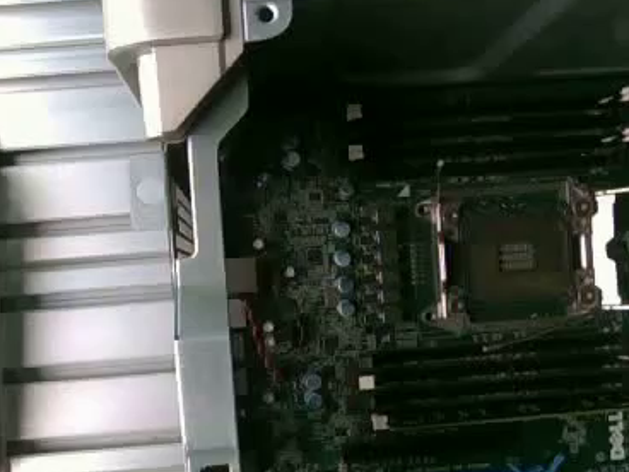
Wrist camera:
the CPU socket @ (x=515, y=250) distance from lens: 35 centimeters
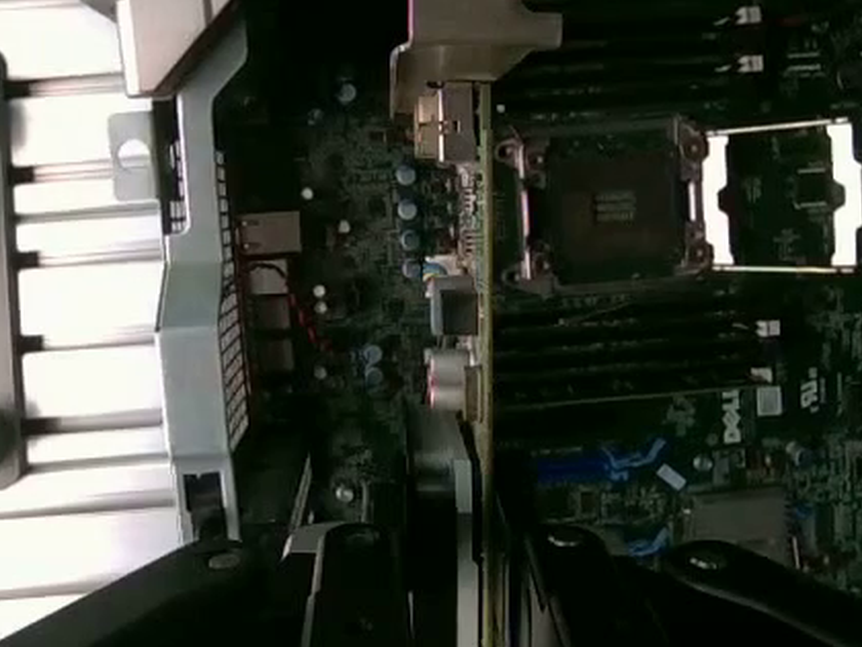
the CPU socket @ (x=608, y=198) distance from lens: 36 centimeters
